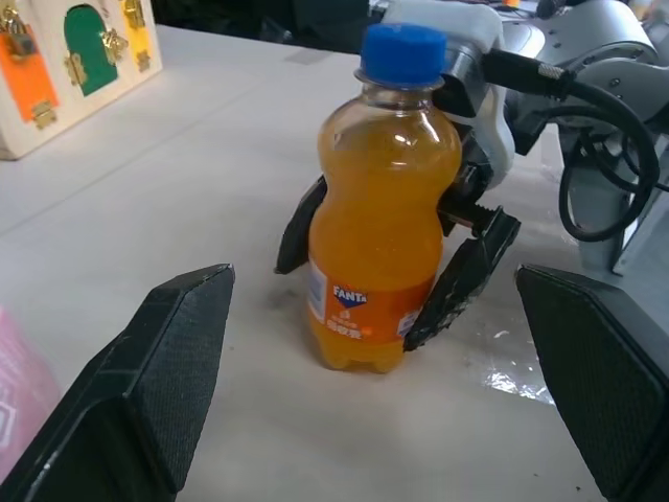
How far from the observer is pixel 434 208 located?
0.16 meters

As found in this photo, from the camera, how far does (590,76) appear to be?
21.2 cm

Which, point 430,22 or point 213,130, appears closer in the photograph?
point 430,22

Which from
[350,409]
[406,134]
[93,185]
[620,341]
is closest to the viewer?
[620,341]

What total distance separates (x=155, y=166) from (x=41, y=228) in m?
0.11

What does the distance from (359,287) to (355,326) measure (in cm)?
2.1

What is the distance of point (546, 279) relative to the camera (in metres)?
0.09

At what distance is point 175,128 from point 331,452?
36.3 centimetres

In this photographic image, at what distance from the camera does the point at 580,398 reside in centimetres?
7.4

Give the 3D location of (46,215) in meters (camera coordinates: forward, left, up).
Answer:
(0.292, 0.207, 0.026)

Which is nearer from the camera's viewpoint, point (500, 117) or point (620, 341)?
point (620, 341)

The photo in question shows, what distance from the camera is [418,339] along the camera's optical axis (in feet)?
0.58

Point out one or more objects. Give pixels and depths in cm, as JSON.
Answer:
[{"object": "bottle", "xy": [381, 240], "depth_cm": 15.5}]

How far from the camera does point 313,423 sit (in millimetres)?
182

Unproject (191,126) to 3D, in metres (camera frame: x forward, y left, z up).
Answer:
(0.424, 0.148, 0.131)

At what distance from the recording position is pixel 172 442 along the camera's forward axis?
0.07m

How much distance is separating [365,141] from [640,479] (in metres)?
0.11

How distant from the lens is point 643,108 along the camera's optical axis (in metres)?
0.21
